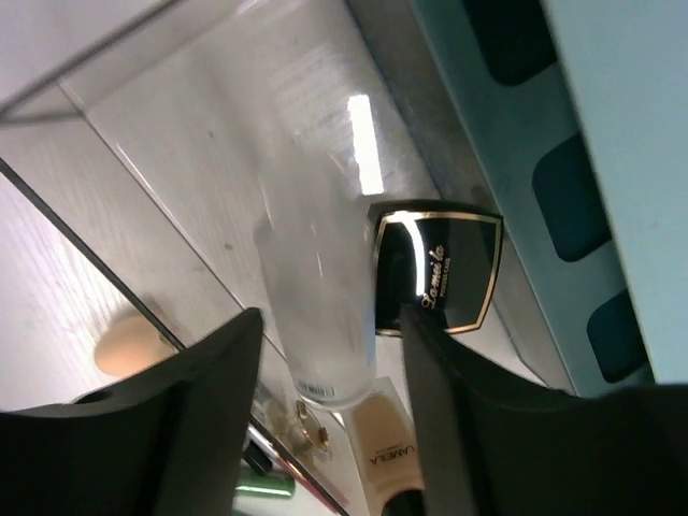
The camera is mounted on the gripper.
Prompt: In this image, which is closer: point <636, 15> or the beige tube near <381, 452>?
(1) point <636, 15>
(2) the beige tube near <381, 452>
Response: (1)

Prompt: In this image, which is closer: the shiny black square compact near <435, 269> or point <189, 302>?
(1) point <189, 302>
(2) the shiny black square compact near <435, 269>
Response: (2)

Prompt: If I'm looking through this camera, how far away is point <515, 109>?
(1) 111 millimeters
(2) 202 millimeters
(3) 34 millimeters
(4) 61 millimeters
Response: (2)

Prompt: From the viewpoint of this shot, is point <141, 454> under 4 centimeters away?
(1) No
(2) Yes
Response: (1)

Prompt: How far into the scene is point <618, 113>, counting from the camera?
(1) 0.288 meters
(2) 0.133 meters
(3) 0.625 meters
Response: (2)

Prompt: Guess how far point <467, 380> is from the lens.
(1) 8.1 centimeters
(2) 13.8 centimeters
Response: (1)

